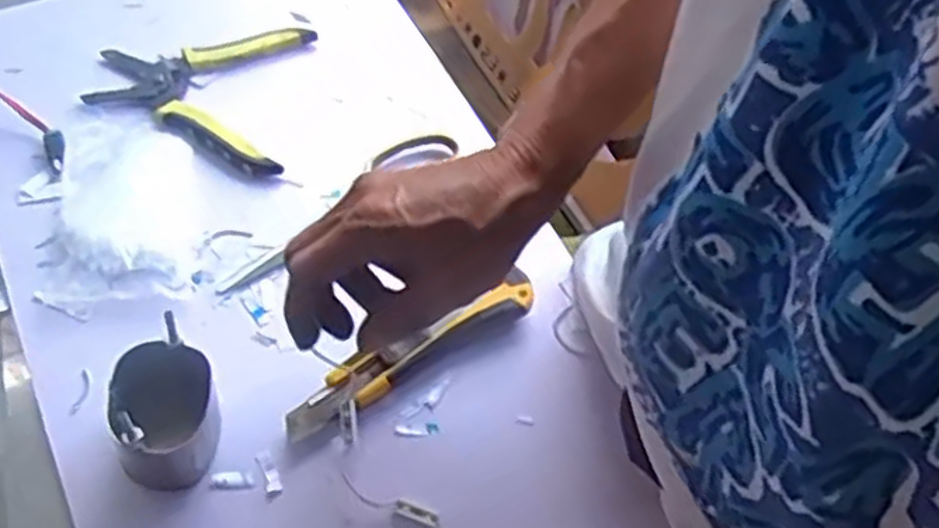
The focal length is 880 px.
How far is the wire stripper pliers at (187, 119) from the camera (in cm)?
64.2
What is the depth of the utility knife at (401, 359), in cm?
51.4
